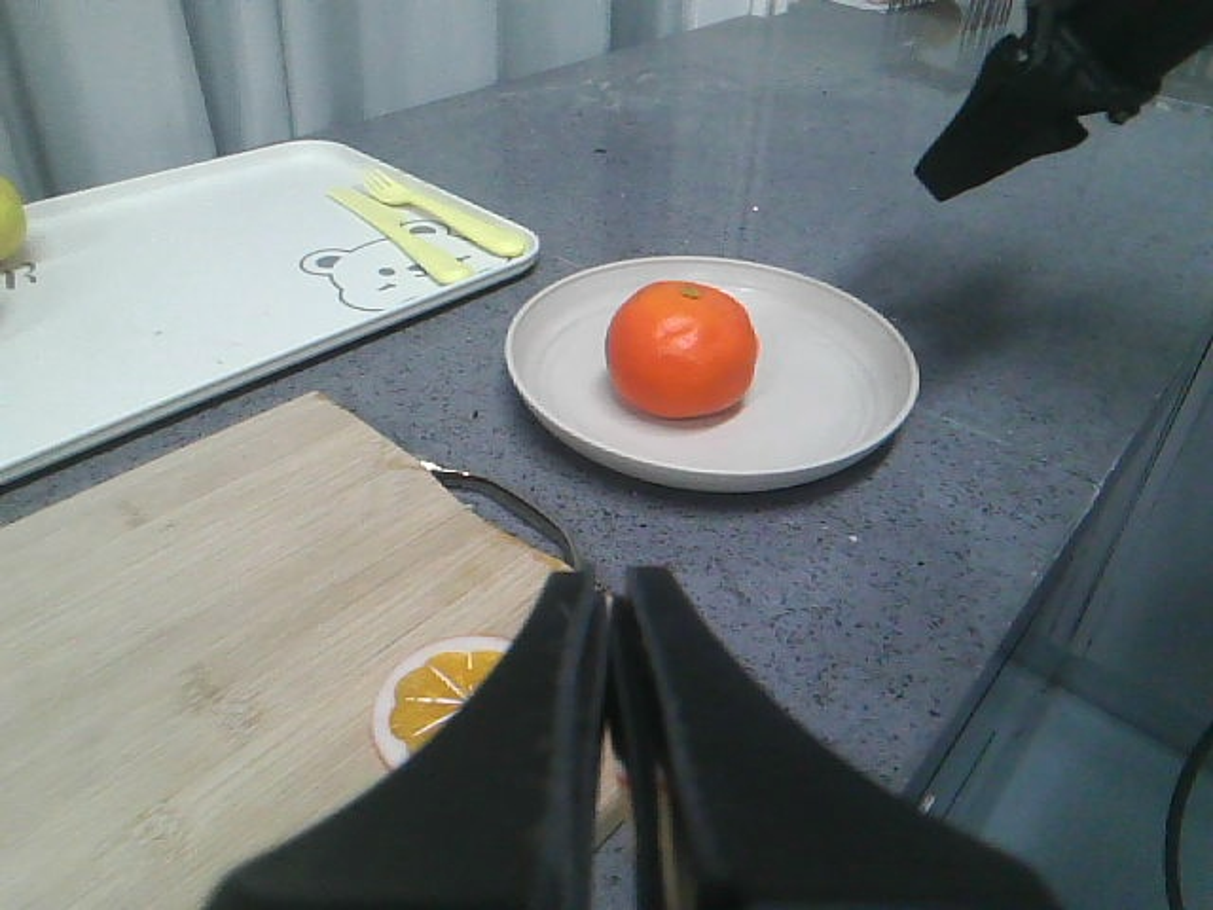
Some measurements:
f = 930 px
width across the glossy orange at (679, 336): 7.1 cm.
